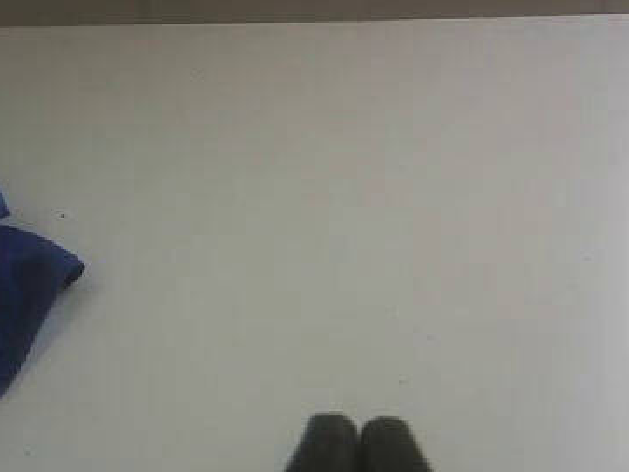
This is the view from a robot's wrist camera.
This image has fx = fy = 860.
the spot at pixel (375, 206) distance to camera:
19 inches
the spot at pixel (107, 451) distance to camera:
13 inches
the spot at pixel (593, 342) distance to camera:
15 inches
